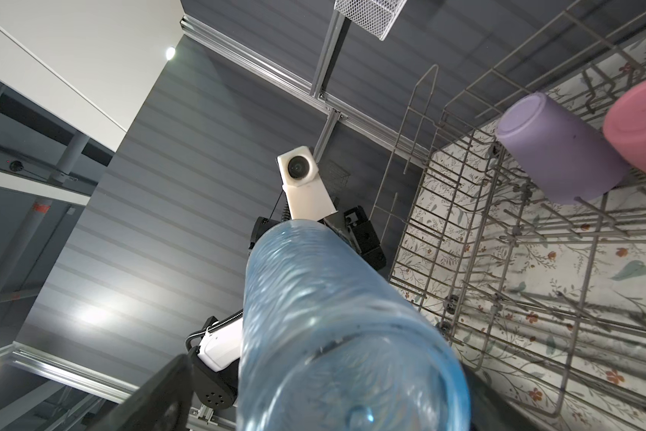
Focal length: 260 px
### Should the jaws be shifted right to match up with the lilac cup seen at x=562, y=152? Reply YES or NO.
YES

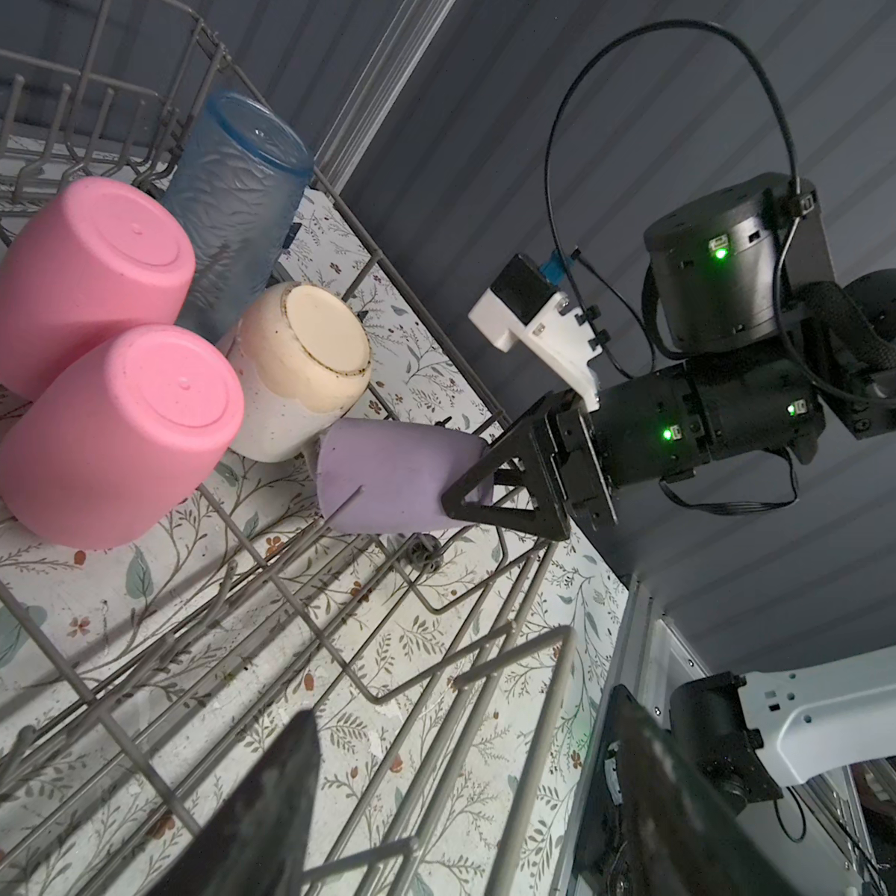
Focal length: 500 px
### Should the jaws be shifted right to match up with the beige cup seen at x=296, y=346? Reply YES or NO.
NO

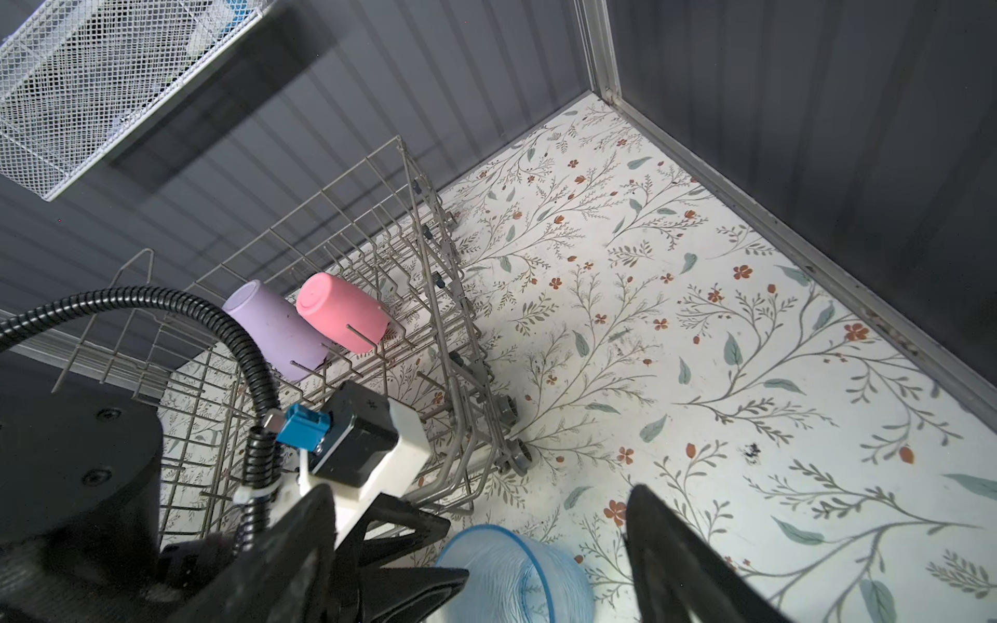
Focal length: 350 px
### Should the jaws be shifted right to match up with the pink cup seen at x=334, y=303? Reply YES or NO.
NO

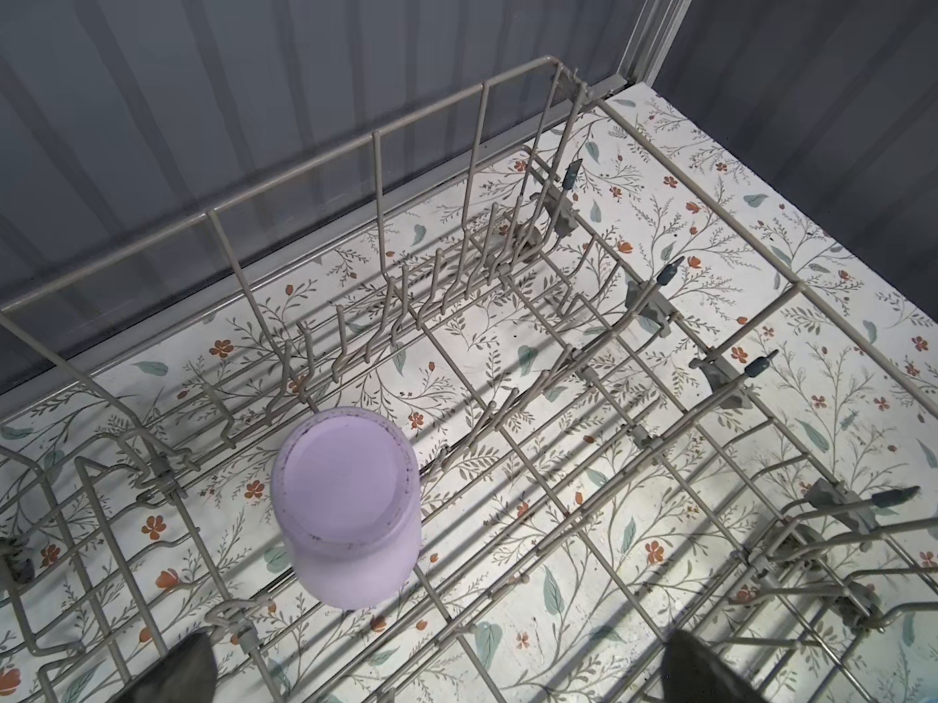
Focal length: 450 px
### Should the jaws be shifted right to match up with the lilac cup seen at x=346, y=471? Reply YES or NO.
NO

